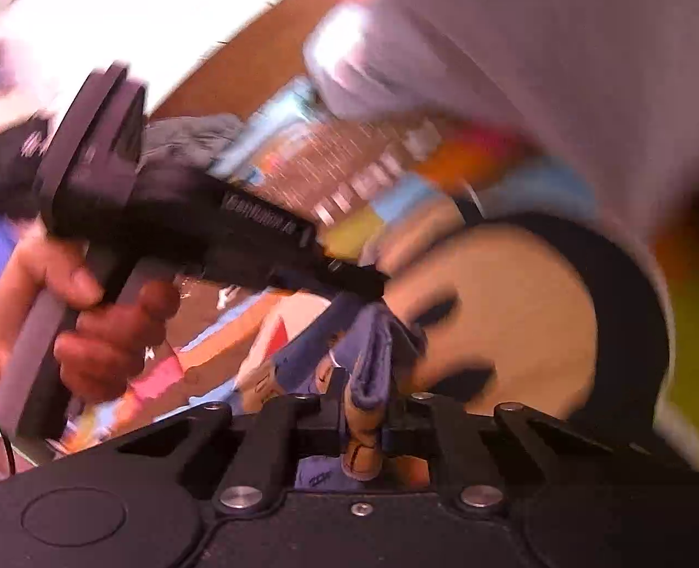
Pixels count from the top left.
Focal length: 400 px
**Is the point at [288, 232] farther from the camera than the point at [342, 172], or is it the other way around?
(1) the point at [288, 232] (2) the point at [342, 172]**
(2)

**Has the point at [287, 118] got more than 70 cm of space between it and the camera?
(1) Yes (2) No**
(1)

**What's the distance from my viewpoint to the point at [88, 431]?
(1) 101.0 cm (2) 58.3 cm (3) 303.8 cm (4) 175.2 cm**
(2)

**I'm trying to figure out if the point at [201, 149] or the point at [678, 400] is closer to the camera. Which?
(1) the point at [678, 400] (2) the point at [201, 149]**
(1)

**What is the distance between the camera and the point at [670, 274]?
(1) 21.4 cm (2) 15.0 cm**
(2)

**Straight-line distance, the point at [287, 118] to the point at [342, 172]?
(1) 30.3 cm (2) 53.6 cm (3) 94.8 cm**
(3)

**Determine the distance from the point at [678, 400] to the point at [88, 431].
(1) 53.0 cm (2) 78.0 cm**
(2)

